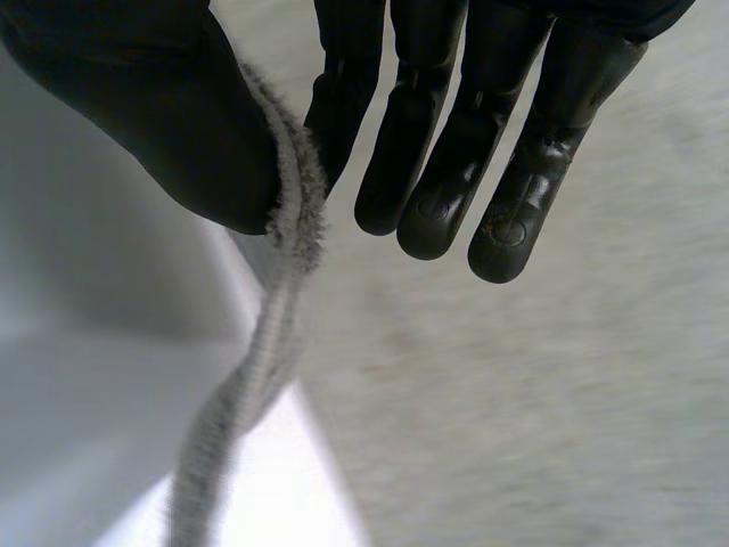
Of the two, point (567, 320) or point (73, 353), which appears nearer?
point (73, 353)

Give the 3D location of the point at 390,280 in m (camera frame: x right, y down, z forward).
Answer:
(0.038, 0.014, 0.583)

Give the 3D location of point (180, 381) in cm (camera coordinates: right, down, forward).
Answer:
(-15.8, 9.8, 39.2)

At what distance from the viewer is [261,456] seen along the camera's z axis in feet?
1.51

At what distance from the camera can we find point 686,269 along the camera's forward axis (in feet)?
1.71

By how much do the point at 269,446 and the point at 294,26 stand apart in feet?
1.74

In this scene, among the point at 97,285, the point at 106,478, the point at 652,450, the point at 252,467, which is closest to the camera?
the point at 106,478

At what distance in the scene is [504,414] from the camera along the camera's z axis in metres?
0.56

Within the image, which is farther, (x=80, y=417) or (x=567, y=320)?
(x=567, y=320)

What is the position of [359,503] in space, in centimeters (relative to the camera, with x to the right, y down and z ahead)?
(-0.2, 31.2, 59.7)

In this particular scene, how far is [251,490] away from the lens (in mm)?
418

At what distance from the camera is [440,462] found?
0.58 m

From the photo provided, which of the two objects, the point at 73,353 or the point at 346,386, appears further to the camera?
the point at 346,386

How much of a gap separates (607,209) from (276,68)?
46.1cm

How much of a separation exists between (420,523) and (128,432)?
1.373ft

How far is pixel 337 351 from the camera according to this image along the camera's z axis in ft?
1.96

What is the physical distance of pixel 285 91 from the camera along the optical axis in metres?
0.60

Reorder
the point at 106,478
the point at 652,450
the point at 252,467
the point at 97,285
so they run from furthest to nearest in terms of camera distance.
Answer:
the point at 652,450
the point at 252,467
the point at 97,285
the point at 106,478

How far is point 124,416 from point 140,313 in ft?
0.30

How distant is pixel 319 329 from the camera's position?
601 millimetres

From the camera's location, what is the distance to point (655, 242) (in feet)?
1.73

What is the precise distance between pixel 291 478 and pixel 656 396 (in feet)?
1.45

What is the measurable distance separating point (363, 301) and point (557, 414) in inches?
10.94
